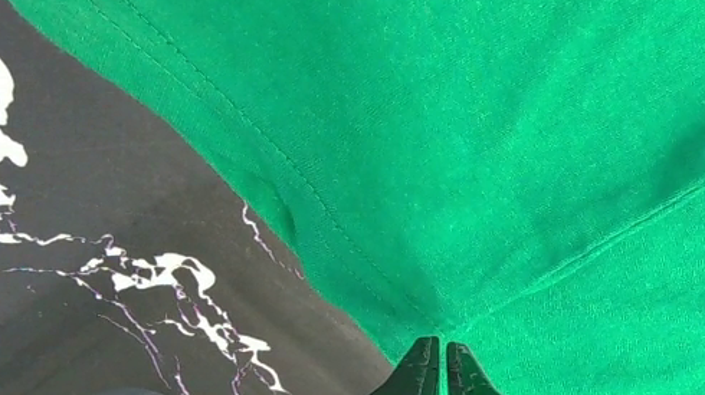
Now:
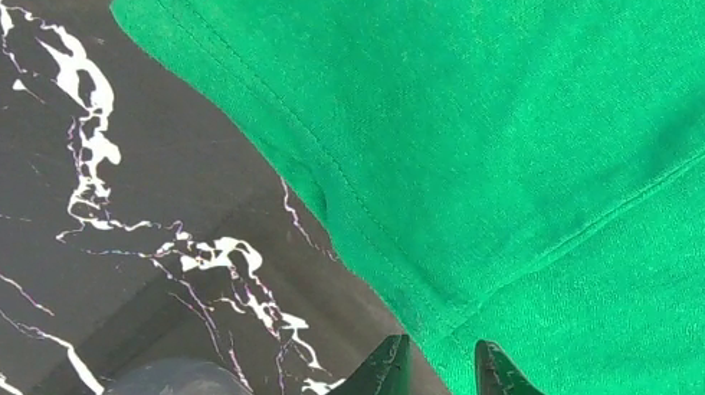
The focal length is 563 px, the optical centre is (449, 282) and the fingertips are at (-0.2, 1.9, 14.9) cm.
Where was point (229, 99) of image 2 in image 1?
[171, 105]
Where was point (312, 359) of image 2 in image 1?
[274, 382]
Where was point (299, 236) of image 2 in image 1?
[261, 252]
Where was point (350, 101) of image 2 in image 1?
[327, 113]
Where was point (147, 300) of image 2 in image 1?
[69, 323]
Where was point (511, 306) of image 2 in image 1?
[500, 327]
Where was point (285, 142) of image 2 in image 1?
[244, 156]
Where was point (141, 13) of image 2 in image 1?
out of view
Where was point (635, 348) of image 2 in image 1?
[625, 363]
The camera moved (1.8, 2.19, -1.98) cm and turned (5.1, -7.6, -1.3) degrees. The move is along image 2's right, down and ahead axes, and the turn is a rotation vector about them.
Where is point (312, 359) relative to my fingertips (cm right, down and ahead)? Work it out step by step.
In image 1: (274, 382)
Lens distortion: small
Without the rotation = (274, 382) rotated by (-5.1, 7.6, 1.3) degrees = (348, 427)
Disparity in y = 427 − 359 = 68 px
Pixels from centre = 427 − 282 = 145 px
Depth = (focal length × move down − pixels from centre × move ahead) ÷ disparity = (563 × 2.19 − 145 × (-1.98)) ÷ 68 = (1232.97 − (-287.1)) ÷ 68 = 1520.07 ÷ 68 = 22.4 cm
Right of the camera = (x − centre x) × depth ÷ focal length = (312 − 449) × 22.4 ÷ 563 = -5.5 cm
Down from the camera = (y − centre y) × depth ÷ focal length = (359 − 282) × 22.4 ÷ 563 = 3.1 cm
Offset = (right, down, depth) − fingertips = (-5.5, 3.1, 22.4) − (-0.2, 1.9, 14.9) = (-5.3, 1.2, 7.5) cm
Is that point where the fingertips would close? no
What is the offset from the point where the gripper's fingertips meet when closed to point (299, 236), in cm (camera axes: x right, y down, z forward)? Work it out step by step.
In image 1: (261, 252)
Lens distortion: small
Without the rotation = (261, 252) rotated by (-5.1, 7.6, 1.3) degrees = (341, 299)
Disparity in y = 299 − 236 = 63 px
Pixels from centre = 299 − 282 = 17 px
Depth = (focal length × move down − pixels from centre × move ahead) ÷ disparity = (563 × 2.19 − 17 × (-1.98)) ÷ 63 = (1232.97 − (-33.66)) ÷ 63 = 1266.63 ÷ 63 = 20.1 cm
Right of the camera = (x − centre x) × depth ÷ focal length = (299 − 449) × 20.1 ÷ 563 = -5.4 cm
Down from the camera = (y − centre y) × depth ÷ focal length = (236 − 282) × 20.1 ÷ 563 = -1.6 cm
Offset = (right, down, depth) − fingertips = (-5.4, -1.6, 20.1) − (-0.2, 1.9, 14.9) = (-5.2, -3.5, 5.2) cm
Is that point where the fingertips would close? no
